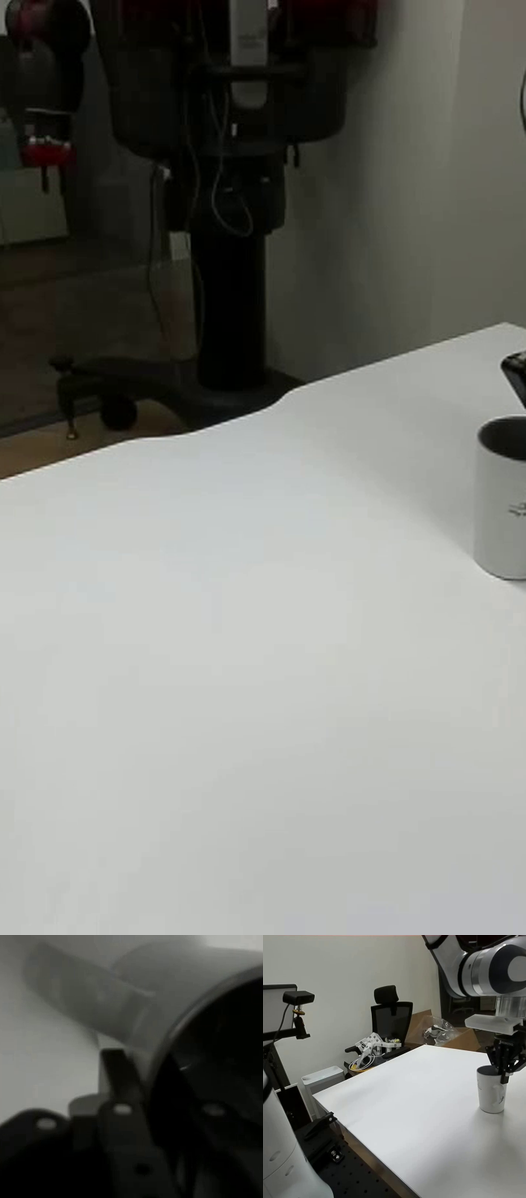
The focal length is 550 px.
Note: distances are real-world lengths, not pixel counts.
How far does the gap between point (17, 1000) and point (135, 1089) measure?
0.131 m

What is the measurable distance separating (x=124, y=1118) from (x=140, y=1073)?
1.33 inches

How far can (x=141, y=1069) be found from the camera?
0.530ft

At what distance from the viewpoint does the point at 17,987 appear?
0.257 m

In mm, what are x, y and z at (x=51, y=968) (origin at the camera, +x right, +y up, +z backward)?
(-38, 47, -256)

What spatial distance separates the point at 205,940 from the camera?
267 millimetres

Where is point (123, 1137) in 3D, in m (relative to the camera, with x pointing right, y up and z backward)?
(-0.002, -0.015, -0.119)

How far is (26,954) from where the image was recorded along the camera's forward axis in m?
0.252

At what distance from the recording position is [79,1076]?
0.909 feet

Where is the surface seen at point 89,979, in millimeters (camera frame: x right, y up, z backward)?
(-20, 42, -259)

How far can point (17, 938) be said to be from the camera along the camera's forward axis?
0.817 ft

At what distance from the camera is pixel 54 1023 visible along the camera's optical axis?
266 mm

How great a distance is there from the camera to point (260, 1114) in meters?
0.247

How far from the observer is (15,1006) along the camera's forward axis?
0.259m
